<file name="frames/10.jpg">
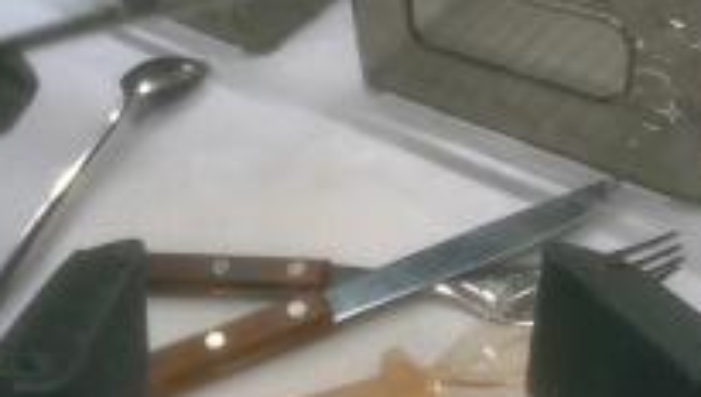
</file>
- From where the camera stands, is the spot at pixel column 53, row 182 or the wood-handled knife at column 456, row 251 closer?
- the wood-handled knife at column 456, row 251
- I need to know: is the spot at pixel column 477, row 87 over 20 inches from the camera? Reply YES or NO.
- NO
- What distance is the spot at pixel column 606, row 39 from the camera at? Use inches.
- roughly 9.8 inches
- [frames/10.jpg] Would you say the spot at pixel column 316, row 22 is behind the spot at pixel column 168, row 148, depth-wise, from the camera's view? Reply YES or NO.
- YES
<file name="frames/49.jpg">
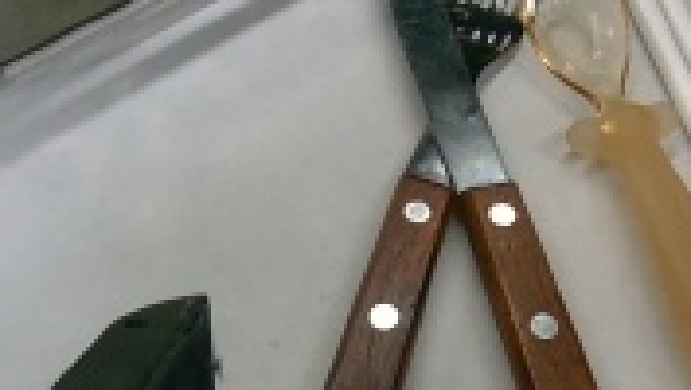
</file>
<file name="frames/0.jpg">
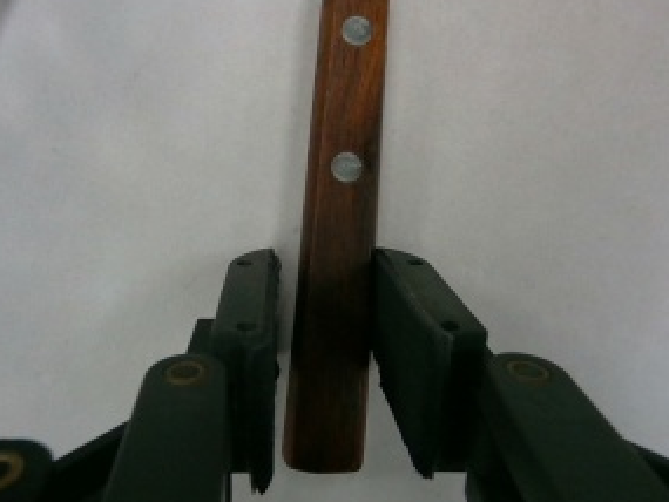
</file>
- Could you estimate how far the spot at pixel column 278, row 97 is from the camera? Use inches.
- roughly 4.3 inches
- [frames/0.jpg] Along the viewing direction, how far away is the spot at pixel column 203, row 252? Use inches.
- roughly 4.2 inches
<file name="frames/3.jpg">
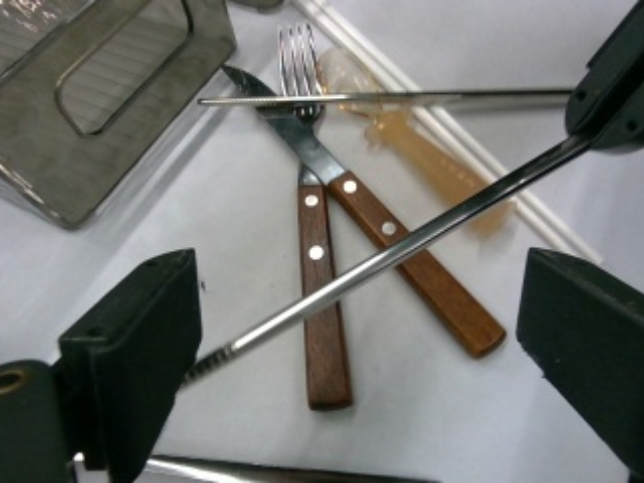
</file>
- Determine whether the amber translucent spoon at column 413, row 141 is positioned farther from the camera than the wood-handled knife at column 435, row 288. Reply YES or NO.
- YES
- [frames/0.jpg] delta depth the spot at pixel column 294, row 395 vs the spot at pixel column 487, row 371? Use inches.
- roughly 0.9 inches
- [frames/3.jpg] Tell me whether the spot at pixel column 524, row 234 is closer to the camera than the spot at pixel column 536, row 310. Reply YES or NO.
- NO
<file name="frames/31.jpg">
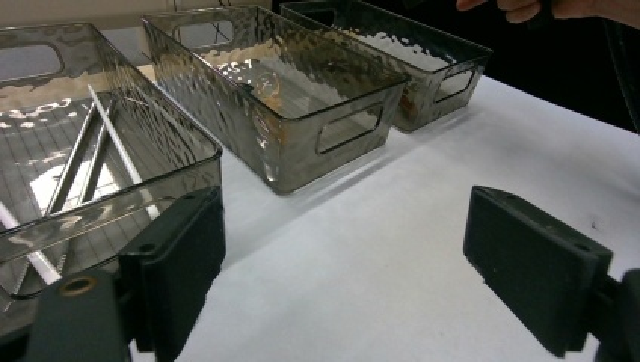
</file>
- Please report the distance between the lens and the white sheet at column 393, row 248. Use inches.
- roughly 10.0 inches
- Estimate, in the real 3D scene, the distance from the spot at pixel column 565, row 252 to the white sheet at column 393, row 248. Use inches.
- roughly 7.7 inches
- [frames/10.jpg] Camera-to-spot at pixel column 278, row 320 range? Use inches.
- roughly 9.0 inches
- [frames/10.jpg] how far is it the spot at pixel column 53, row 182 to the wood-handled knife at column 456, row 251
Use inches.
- roughly 7.0 inches
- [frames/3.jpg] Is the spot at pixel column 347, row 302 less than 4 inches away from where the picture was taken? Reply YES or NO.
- NO
